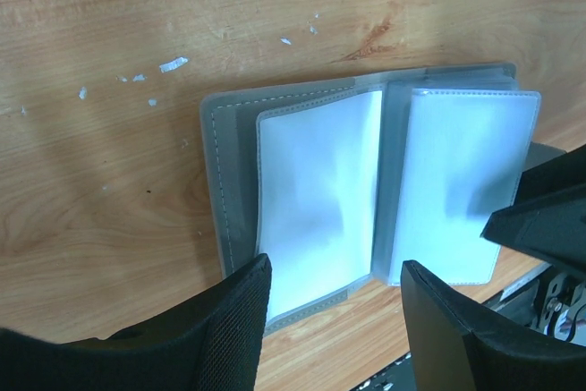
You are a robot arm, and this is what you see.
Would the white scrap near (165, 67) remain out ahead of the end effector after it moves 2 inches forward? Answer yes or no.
no
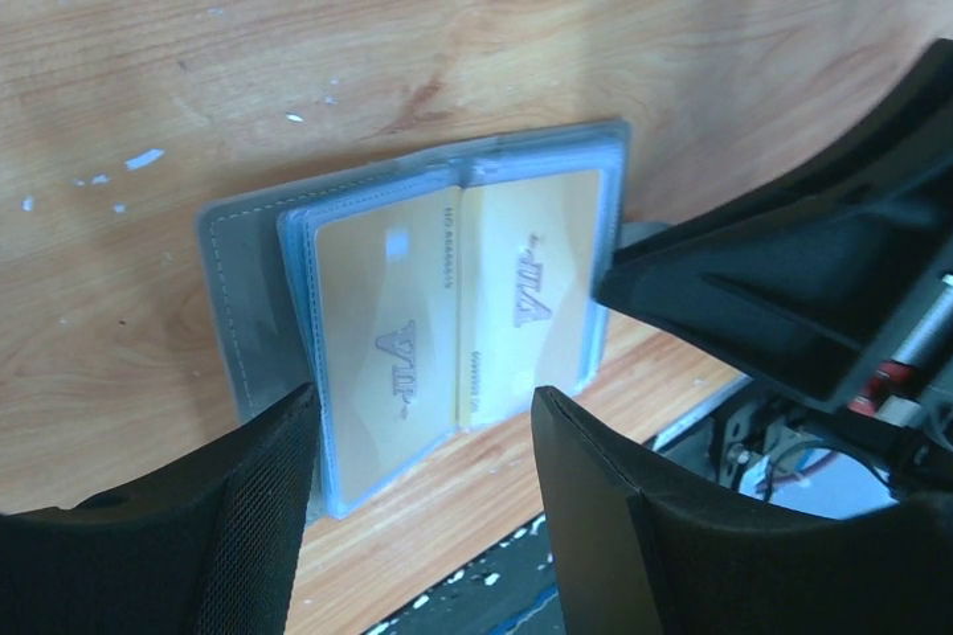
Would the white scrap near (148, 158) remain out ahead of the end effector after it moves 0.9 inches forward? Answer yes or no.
yes
